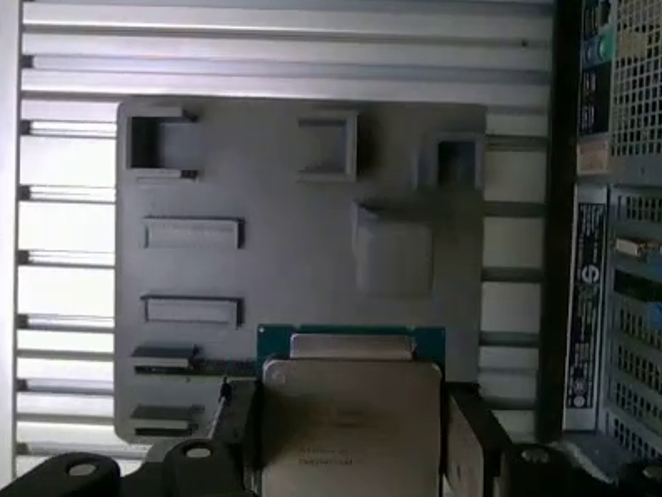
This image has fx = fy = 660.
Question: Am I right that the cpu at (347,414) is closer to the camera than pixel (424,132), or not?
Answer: Yep.

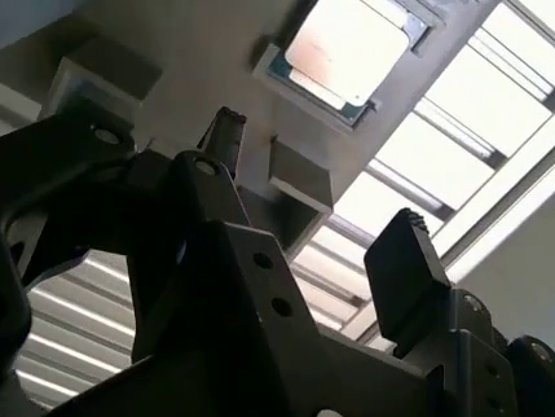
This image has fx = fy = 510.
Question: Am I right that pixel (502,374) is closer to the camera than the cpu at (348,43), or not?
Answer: Yep.

